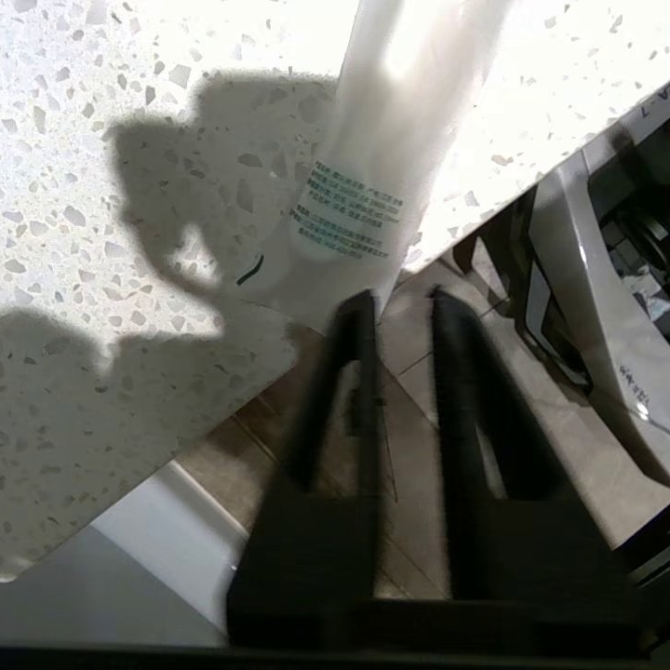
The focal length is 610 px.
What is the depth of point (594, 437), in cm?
118.5
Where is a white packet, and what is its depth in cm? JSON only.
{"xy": [422, 40], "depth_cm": 12.8}
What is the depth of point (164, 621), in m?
0.491
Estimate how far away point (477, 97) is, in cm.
14.1
